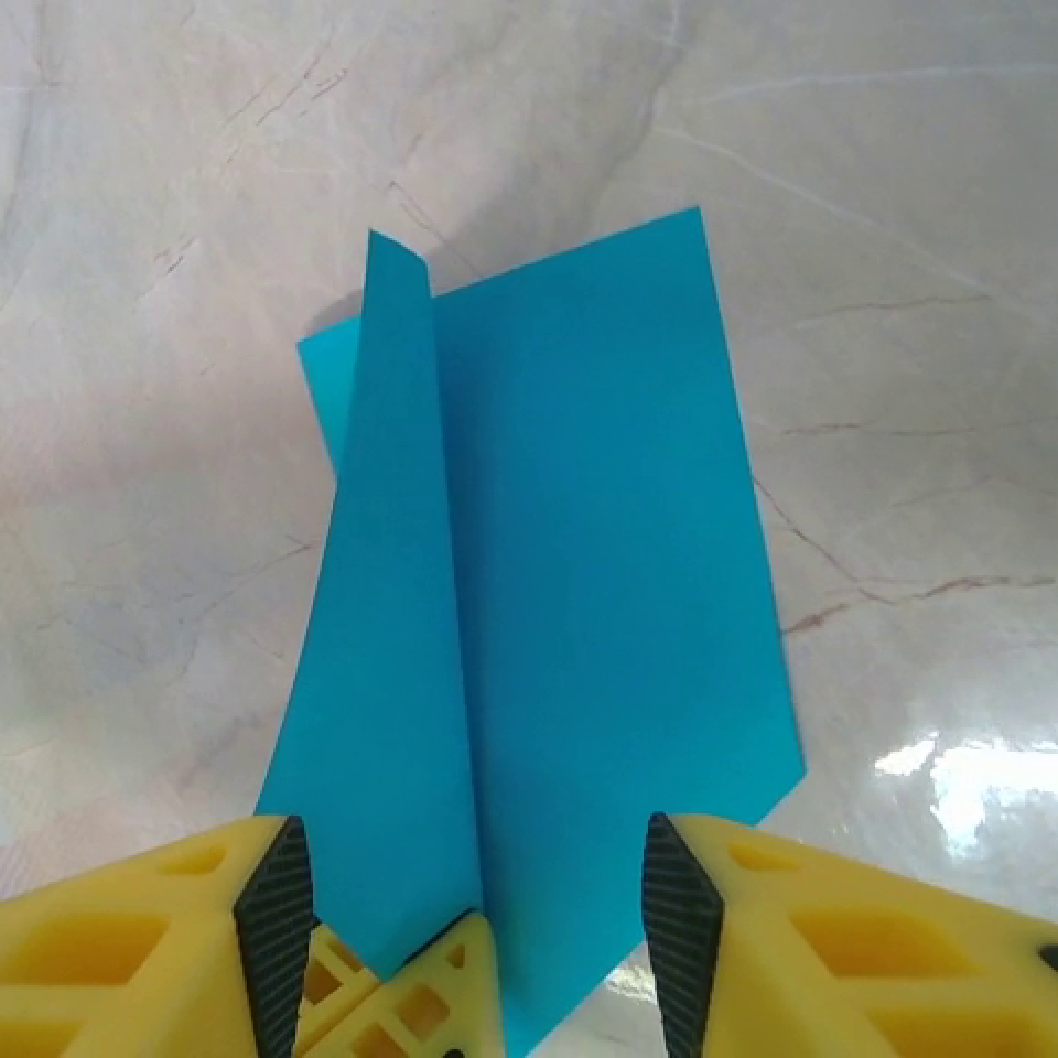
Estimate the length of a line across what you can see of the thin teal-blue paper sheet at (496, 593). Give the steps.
Real span ≈ 16.1 cm
Opposite edges: (444, 296), (571, 1008)
Apparent span = √((571 - 444)² + (1008 - 296)²) = 723 px
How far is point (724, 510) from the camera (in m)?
0.14
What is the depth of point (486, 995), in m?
0.18
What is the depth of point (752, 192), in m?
0.13
